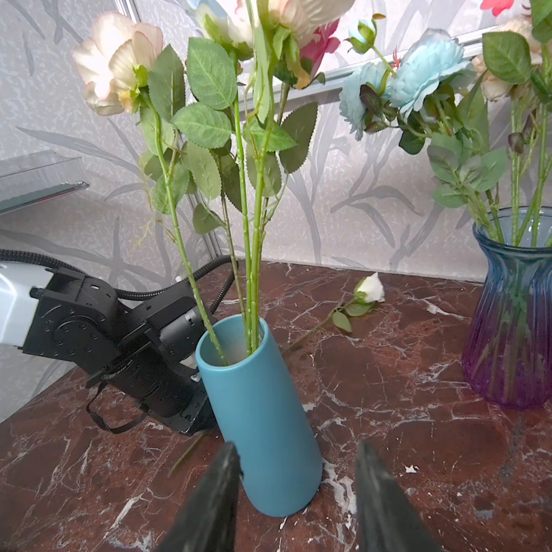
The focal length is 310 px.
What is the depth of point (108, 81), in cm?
27.5
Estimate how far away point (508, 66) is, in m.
0.315
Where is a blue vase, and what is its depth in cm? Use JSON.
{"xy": [250, 388], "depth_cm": 26.9}
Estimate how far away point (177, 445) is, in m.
0.468
